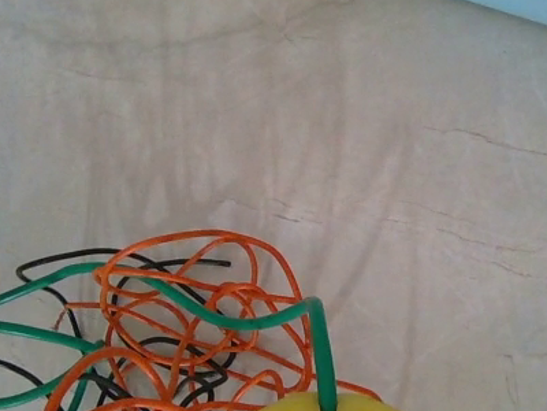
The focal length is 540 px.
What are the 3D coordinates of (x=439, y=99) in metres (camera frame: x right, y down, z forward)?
(0.054, -0.034, 0.170)

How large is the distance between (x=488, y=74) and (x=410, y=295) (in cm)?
7.4

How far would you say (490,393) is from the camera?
5.65 inches

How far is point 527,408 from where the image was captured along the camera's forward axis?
13.9 centimetres

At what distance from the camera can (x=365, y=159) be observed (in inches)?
6.86

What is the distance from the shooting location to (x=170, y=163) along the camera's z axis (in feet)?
0.663

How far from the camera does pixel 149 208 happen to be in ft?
0.658

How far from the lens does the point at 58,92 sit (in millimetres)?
232

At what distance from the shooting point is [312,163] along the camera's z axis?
0.181m

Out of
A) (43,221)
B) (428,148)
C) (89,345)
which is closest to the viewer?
(428,148)

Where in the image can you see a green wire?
(320,358)

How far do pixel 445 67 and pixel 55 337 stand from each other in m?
0.163

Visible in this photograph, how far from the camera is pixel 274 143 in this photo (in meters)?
0.188

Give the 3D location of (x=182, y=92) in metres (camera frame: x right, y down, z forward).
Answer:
(-0.034, -0.042, 0.208)

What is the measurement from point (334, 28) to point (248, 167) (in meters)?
0.058

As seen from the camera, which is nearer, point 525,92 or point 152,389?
point 525,92

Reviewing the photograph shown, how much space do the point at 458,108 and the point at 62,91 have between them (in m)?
0.160
